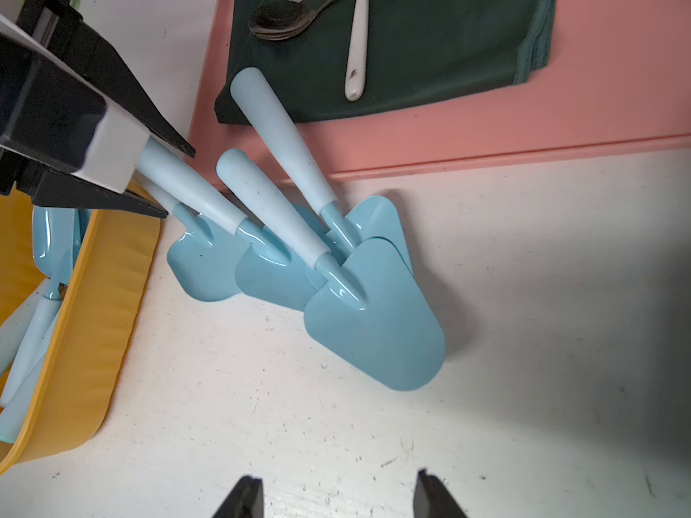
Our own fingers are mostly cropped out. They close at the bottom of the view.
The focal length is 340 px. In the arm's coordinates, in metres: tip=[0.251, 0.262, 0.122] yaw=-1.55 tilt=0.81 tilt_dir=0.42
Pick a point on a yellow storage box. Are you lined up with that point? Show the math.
Yellow storage box: pixel (100, 335)
Where the gripper would land if it went straight down: (409, 443)
Gap right in the picture ≈ -0.234 m
Gap up in the picture ≈ 0.065 m
Picture right, in the arm's axes = (cos(yaw), sin(yaw)) = (cos(-1.55), sin(-1.55)) = (0.021, -1.000)
Picture up, in the arm's axes = (-sin(yaw), cos(yaw)) = (1.000, 0.021)
Move = gap right × picture right + gap up × picture up = -0.234 × (0.021, -1.000) + 0.065 × (1.000, 0.021) = (0.060, 0.235) m
New position = tip + move = (0.251, 0.262) + (0.060, 0.235) = (0.311, 0.497) m
Length of the move = √(0.060² + 0.235²) = 0.243 m
Lined up (within 0.02 m)? 0.243 ≥ 0.02, so no
